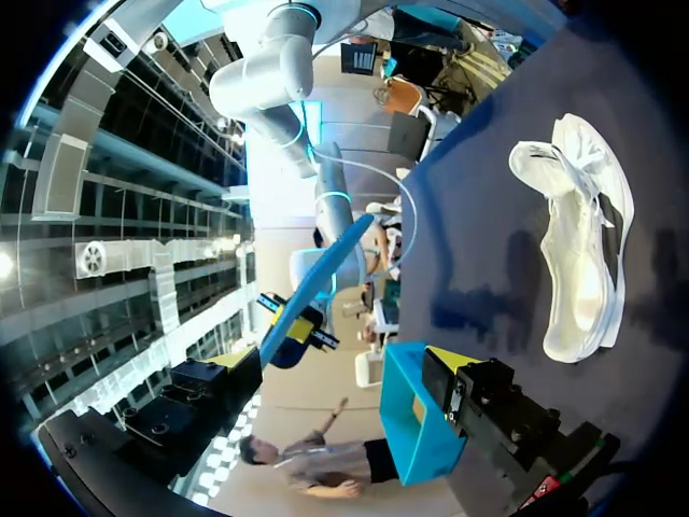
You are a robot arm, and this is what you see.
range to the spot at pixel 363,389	2.3 metres
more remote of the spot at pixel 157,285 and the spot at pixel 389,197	the spot at pixel 157,285
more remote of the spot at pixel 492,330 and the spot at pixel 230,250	the spot at pixel 230,250
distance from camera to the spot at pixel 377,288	2.3 metres
